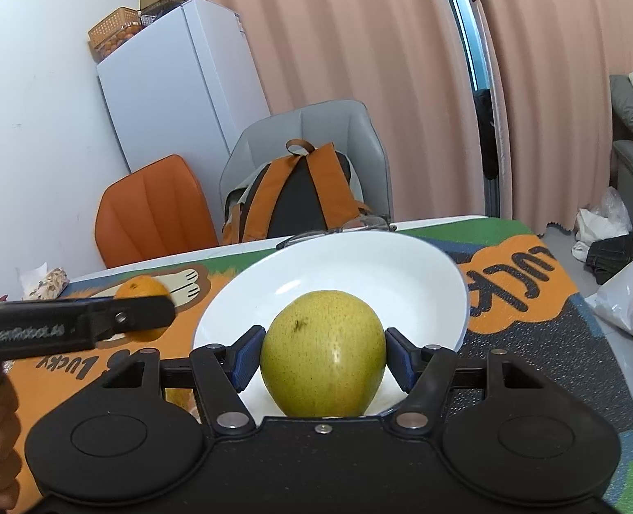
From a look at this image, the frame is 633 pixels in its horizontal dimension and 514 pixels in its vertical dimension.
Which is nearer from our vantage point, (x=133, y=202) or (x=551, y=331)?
(x=551, y=331)

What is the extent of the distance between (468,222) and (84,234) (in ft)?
3.835

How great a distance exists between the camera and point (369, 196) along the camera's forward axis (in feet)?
2.117

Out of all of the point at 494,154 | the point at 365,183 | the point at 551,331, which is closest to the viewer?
the point at 551,331

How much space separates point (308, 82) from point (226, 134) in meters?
0.533

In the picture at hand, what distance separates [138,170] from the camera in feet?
3.351

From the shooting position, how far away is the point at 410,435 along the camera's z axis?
5.2 centimetres

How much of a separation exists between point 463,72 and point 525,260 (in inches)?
49.00

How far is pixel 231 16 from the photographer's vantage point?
0.982 meters

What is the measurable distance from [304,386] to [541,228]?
1.763m

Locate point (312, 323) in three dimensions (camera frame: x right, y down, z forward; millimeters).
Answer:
(-2, 26, 117)

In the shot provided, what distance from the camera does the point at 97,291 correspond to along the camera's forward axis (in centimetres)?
47.6

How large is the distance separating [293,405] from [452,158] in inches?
56.42

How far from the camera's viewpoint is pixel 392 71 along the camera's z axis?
1.135 m

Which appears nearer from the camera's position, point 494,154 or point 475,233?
point 475,233

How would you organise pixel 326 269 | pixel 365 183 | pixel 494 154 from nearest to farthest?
1. pixel 326 269
2. pixel 365 183
3. pixel 494 154

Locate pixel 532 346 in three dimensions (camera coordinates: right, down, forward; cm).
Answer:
(15.1, 6.2, 16.8)

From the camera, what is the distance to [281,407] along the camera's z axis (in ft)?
0.374

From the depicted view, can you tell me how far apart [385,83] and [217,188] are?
33.43 inches

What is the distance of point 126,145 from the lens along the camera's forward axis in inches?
40.19

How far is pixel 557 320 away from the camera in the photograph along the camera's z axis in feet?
0.575

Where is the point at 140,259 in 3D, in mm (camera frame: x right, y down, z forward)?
(-667, 9, 1021)

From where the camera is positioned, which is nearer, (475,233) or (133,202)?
(475,233)
